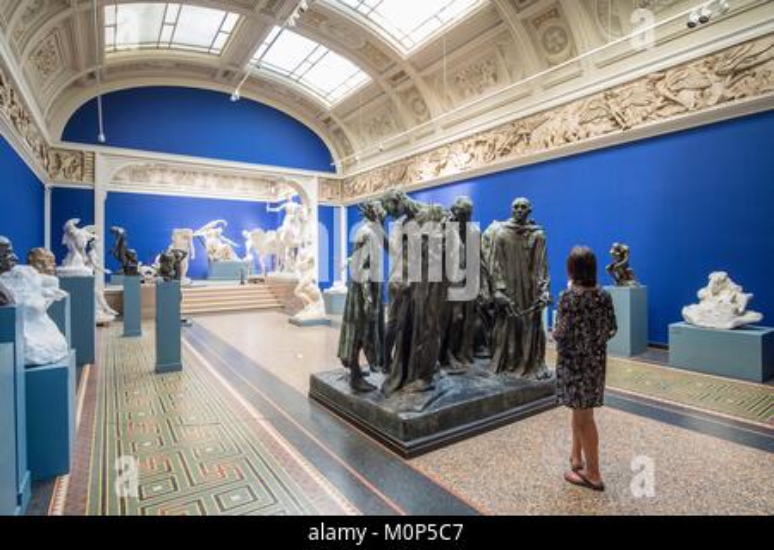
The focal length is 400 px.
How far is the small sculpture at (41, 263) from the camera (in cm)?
430.9
